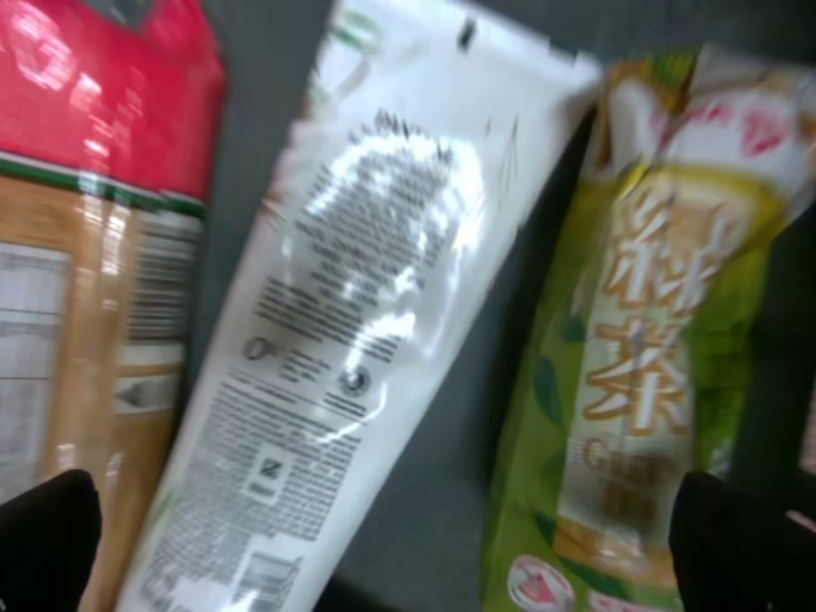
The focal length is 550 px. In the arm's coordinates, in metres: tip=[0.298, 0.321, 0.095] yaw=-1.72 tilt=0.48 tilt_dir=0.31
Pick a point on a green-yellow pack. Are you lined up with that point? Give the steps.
Green-yellow pack: at (716, 153)
Where the gripper would land: (416, 428)
Offset right in the image ≈ 0.061 m
Offset up in the image ≈ 0.064 m
Image right, in the arm's axes = (cos(yaw), sin(yaw)) = (cos(-1.72), sin(-1.72)) = (-0.149, -0.989)
Image up, in the arm's axes = (-sin(yaw), cos(yaw)) = (0.989, -0.149)
Move = offset right · image right + offset up · image up = 0.061 · (-0.149, -0.989) + 0.064 · (0.989, -0.149) = (0.054, -0.070) m
Target = tip + move = (0.298, 0.321) + (0.054, -0.070) = (0.352, 0.251) m
Distance to move = √(0.054² + (-0.070)²) = 0.088 m
Lined up (within 0.02 m)? 0.088 ≥ 0.02, so no
